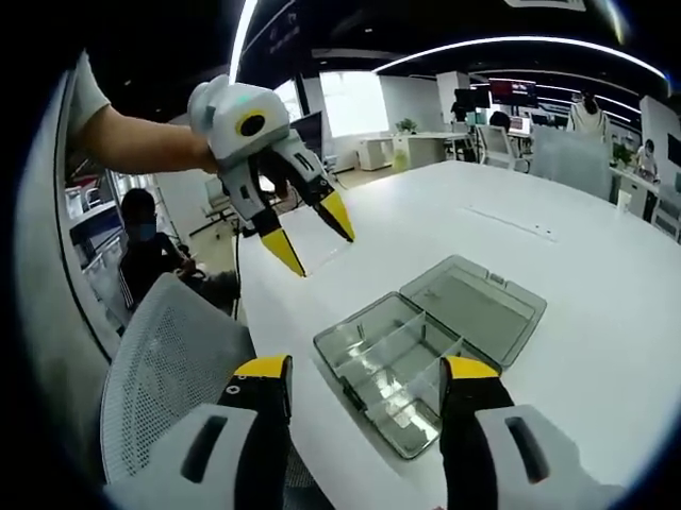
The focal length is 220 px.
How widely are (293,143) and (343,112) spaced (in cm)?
510.5

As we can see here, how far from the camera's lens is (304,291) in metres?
0.379

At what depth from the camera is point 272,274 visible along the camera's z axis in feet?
1.464

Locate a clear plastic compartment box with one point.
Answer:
(410, 366)

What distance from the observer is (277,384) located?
0.258 ft

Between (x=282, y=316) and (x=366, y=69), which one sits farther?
(x=366, y=69)

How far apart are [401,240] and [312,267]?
0.631 ft

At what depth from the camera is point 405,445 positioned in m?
0.150

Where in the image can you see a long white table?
[554,214]

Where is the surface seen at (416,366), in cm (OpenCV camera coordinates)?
(6.6, 12.0, 22.5)

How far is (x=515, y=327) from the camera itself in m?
0.204

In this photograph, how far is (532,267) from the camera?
0.307 metres

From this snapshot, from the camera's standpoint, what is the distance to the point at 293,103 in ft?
11.328

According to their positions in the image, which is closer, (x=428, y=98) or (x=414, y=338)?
(x=414, y=338)

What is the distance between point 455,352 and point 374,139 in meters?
4.876

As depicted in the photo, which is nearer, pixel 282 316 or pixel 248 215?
pixel 248 215

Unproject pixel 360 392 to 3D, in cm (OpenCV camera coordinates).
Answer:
(0.3, 14.3, 20.9)

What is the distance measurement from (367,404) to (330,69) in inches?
217.92

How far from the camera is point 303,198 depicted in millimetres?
211
